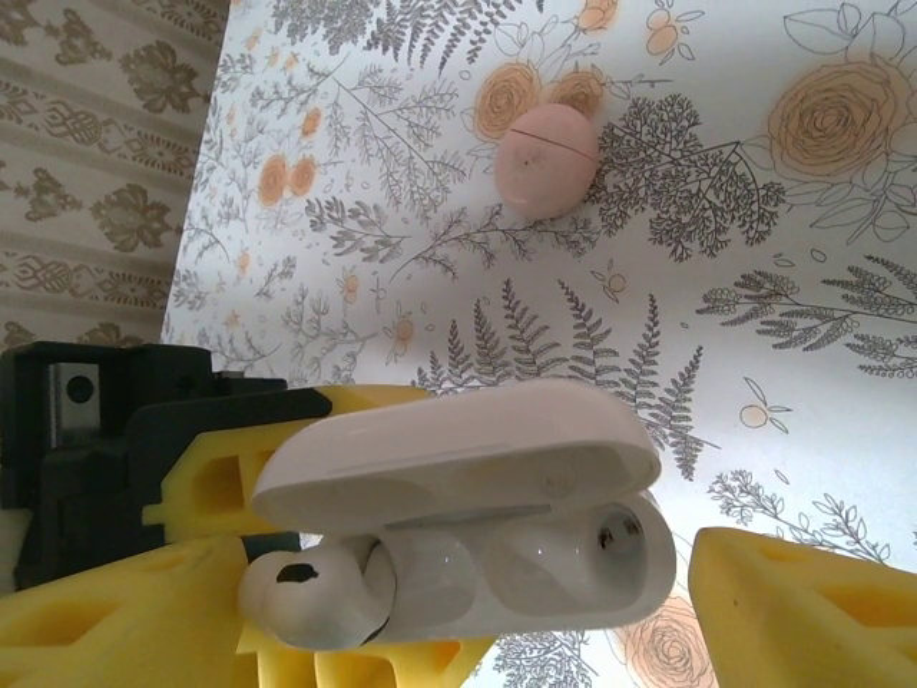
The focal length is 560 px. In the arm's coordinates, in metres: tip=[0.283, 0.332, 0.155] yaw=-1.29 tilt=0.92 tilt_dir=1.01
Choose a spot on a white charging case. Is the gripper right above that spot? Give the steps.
White charging case: pixel (472, 502)
Going straight down, the gripper lands at: (469, 556)
Error right in the image ≈ 0.010 m
Error up in the image ≈ 0.010 m
Image right, in the arm's axes = (cos(yaw), sin(yaw)) = (cos(-1.29), sin(-1.29)) = (0.277, -0.961)
Image up, in the arm's axes = (-sin(yaw), cos(yaw)) = (0.961, 0.277)
Move = error right × image right + error up × image up = 0.010 × (0.277, -0.961) + 0.010 × (0.961, 0.277) = (0.012, -0.007) m
New position = tip + move = (0.283, 0.332) + (0.012, -0.007) = (0.295, 0.325) m
Length of the move = √(0.012² + (-0.007)²) = 0.014 m
Lined up (within 0.02 m)? 0.014 < 0.02, so yes
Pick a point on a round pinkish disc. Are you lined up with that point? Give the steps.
Round pinkish disc: pixel (543, 158)
Going straight down, the gripper lands at: (469, 556)
Error right in the image ≈ -0.051 m, ignoring height (the point only appears right of the landing spot because of the viewpoint)
Error up in the image ≈ 0.138 m
Image right, in the arm's axes = (cos(yaw), sin(yaw)) = (cos(-1.29), sin(-1.29)) = (0.277, -0.961)
Image up, in the arm's axes = (-sin(yaw), cos(yaw)) = (0.961, 0.277)
Move = error right × image right + error up × image up = -0.051 × (0.277, -0.961) + 0.138 × (0.961, 0.277) = (0.118, 0.087) m
New position = tip + move = (0.283, 0.332) + (0.118, 0.087) = (0.401, 0.419) m
Length of the move = √(0.118² + 0.087²) = 0.147 m
Lined up (within 0.02 m)? 0.147 ≥ 0.02, so no
